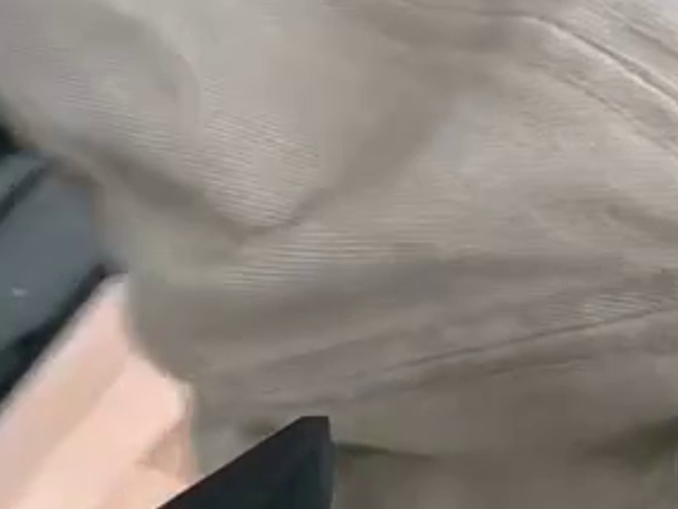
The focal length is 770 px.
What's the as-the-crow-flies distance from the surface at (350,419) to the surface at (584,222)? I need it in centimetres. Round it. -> 4
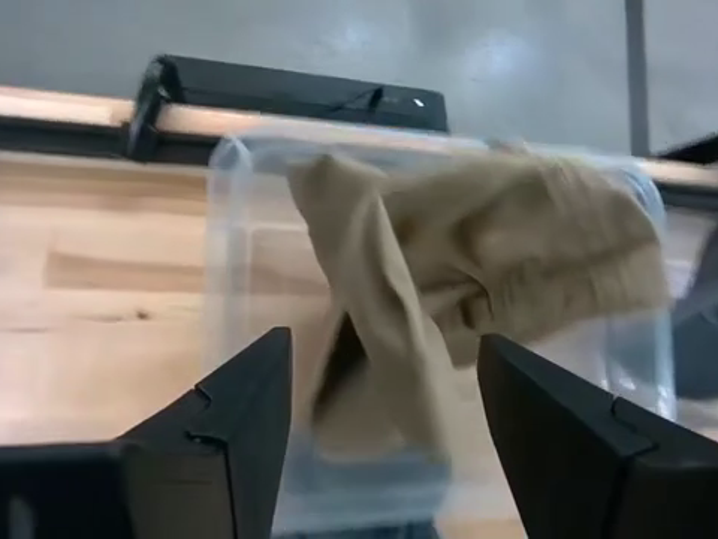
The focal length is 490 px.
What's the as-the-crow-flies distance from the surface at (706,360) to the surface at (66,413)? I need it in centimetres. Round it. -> 50
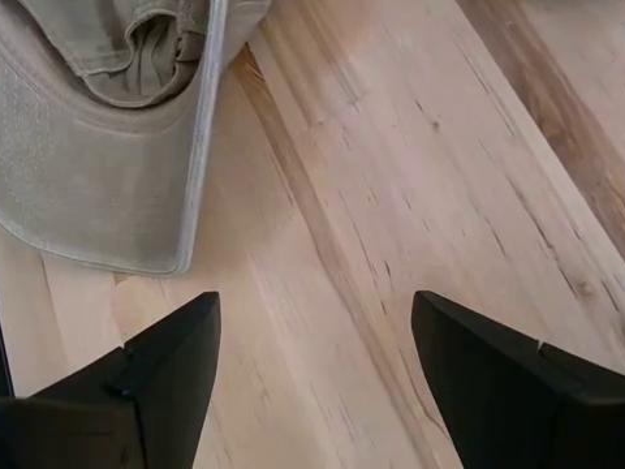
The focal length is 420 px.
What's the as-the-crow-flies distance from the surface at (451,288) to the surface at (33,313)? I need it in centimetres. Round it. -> 25
